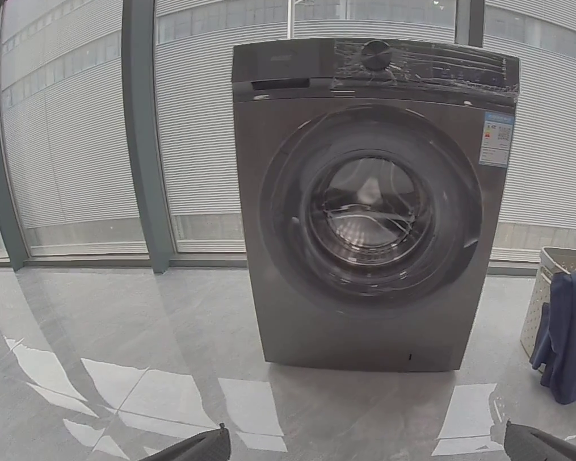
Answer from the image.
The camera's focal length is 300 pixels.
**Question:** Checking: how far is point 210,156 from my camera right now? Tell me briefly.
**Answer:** Roughly 1486 mm from the viewpoint.

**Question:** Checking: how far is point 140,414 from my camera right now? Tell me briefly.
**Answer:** Roughly 704 mm from the viewpoint.

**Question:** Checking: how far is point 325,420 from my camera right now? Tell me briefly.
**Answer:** Roughly 634 mm from the viewpoint.

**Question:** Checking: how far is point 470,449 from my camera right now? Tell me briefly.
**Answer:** Roughly 467 mm from the viewpoint.

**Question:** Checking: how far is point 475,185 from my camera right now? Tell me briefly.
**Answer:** Roughly 541 mm from the viewpoint.

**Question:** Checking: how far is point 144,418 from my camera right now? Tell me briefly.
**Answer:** Roughly 689 mm from the viewpoint.

